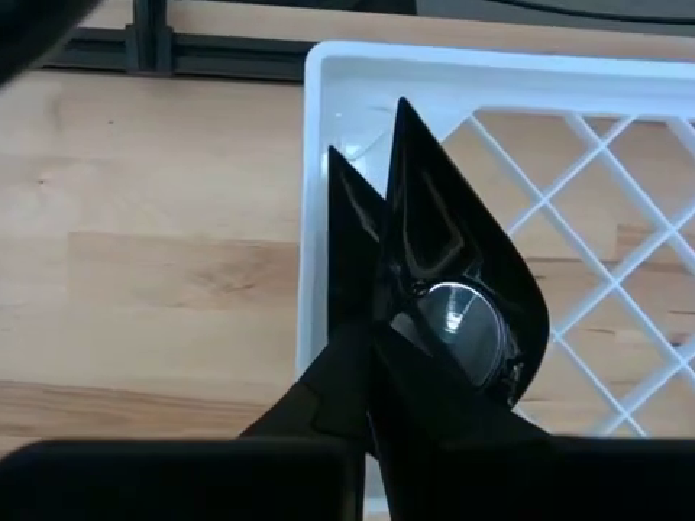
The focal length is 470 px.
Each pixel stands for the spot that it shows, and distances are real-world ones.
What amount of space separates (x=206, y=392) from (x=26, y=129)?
0.20 meters

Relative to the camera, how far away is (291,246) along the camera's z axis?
289 mm

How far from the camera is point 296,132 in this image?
0.933 feet

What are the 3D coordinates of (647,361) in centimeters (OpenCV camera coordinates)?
(19.6, 6.6, 31.2)

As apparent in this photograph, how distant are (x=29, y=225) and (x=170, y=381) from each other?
0.424 ft

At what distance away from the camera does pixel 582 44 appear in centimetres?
29.3

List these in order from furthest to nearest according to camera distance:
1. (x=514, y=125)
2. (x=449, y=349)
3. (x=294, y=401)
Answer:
(x=514, y=125) → (x=449, y=349) → (x=294, y=401)

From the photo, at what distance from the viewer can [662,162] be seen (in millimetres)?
307

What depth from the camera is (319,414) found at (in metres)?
0.06

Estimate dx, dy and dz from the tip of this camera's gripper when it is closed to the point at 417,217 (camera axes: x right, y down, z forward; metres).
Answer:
(0.012, -0.030, 0.004)

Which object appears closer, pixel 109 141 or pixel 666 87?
pixel 666 87

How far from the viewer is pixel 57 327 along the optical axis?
11.07 inches

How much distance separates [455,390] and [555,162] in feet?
0.90

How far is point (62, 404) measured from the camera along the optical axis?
28.4 centimetres

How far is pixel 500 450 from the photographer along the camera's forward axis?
0.04 m

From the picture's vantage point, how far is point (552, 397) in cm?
31.0

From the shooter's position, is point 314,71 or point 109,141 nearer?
point 314,71

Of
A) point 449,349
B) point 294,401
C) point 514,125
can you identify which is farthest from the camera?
point 514,125

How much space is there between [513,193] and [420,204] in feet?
0.70

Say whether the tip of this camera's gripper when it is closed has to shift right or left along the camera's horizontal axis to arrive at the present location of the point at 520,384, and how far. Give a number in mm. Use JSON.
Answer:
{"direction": "right", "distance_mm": 37}

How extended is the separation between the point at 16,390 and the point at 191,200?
0.16m

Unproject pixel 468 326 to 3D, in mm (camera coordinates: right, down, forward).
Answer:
(28, 16, 112)

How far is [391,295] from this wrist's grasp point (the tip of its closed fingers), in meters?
0.01

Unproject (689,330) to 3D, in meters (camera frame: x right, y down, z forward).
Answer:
(0.222, 0.046, 0.313)

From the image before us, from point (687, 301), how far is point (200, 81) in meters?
0.34

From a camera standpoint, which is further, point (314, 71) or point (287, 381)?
point (287, 381)

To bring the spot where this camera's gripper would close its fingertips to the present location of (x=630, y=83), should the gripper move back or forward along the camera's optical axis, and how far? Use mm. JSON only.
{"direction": "forward", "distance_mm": 35}
